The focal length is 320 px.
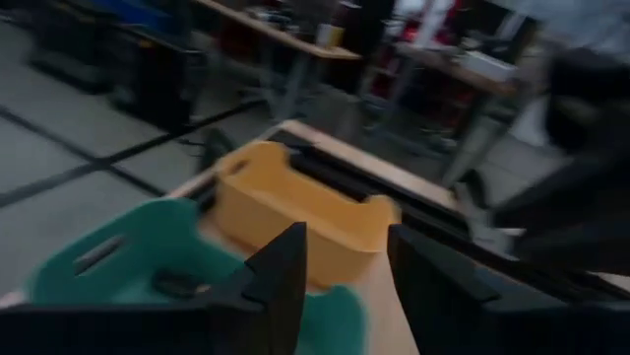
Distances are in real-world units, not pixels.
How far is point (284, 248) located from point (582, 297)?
445 millimetres

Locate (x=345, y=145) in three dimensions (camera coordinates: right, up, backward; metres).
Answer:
(0.046, 0.058, -0.525)

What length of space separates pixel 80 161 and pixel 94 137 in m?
0.251

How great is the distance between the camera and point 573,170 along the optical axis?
0.149 meters

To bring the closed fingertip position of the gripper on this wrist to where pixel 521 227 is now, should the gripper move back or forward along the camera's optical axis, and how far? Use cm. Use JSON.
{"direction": "forward", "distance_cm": 5.1}

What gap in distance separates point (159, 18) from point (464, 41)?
87.60 inches

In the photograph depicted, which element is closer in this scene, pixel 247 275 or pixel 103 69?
pixel 247 275

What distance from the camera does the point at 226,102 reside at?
269.7cm

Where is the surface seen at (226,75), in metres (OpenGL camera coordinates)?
(-0.921, 1.075, -3.246)

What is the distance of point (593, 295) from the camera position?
0.374 meters

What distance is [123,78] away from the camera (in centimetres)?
203.0

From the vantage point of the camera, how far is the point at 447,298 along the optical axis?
6.8 cm

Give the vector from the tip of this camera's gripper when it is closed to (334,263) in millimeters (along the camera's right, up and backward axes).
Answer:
(3, -47, -144)

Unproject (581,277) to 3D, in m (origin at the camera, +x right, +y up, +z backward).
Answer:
(0.330, -0.120, -0.394)

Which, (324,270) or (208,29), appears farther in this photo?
(208,29)

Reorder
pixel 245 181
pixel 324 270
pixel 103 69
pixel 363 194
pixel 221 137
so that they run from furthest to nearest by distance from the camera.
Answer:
pixel 103 69, pixel 363 194, pixel 221 137, pixel 245 181, pixel 324 270

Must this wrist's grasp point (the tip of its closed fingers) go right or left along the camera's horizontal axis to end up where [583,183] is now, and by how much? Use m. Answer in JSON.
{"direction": "right", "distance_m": 0.115}

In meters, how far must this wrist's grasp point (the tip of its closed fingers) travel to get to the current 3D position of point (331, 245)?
0.134

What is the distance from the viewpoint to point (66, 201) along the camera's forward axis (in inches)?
51.43

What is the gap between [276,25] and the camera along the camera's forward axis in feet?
7.224

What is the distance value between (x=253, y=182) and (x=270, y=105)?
2663 mm

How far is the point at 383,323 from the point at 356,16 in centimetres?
318.7

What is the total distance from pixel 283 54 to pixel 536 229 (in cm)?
266.6

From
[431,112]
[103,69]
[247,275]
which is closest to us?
[247,275]

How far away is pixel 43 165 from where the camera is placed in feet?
4.685

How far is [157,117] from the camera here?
205.6 centimetres

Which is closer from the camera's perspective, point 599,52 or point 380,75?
point 599,52
